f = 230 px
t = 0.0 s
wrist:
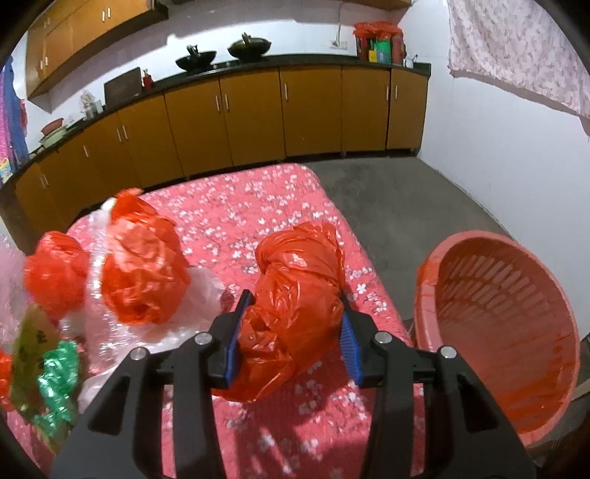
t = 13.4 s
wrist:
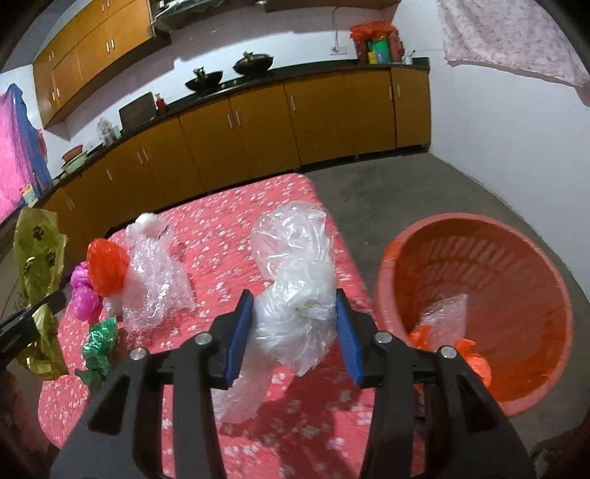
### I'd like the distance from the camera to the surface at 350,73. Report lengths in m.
1.21 m

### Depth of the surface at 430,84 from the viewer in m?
1.24 m

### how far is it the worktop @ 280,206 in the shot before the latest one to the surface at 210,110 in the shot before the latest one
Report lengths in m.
1.32 m

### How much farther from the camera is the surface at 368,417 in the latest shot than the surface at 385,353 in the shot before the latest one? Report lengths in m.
0.06 m

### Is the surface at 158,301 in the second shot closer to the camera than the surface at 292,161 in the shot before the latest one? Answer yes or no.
yes

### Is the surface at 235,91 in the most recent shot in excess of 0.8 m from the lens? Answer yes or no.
yes

